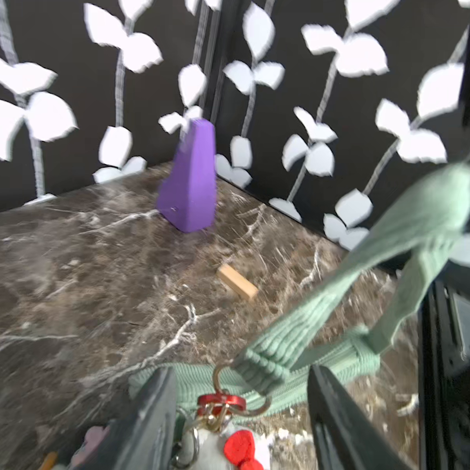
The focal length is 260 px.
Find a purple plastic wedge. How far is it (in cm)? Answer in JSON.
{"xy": [186, 203], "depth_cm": 51.4}
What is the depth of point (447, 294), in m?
0.619
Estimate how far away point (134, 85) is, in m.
0.579
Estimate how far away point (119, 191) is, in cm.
59.4
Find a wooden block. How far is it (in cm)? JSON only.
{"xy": [228, 275], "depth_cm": 46.6}
